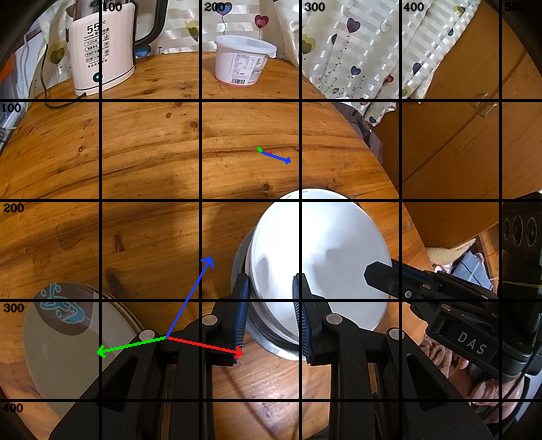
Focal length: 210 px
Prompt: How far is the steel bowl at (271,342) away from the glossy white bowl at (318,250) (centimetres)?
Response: That's roughly 8.1 centimeters.

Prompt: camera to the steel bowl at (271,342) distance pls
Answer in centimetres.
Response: Approximately 12.5 centimeters.

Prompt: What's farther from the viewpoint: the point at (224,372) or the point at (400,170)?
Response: The point at (400,170) is more distant.

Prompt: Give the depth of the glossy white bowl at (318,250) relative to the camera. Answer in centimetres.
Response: Estimated at 16.6 centimeters.

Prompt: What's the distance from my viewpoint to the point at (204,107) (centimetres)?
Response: 27.6 centimeters from the camera.

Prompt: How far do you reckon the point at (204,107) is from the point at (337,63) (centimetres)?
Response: Best guess: 67.5 centimeters.

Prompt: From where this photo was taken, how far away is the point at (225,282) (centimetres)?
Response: The depth is 18.3 centimeters.

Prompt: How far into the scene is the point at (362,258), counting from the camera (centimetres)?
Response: The depth is 15.8 centimeters.

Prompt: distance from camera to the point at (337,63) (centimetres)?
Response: I'd estimate 60.1 centimeters.

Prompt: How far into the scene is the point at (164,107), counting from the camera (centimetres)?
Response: It's 25.3 centimeters away.

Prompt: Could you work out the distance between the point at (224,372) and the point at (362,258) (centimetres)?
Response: It's about 15.5 centimeters.

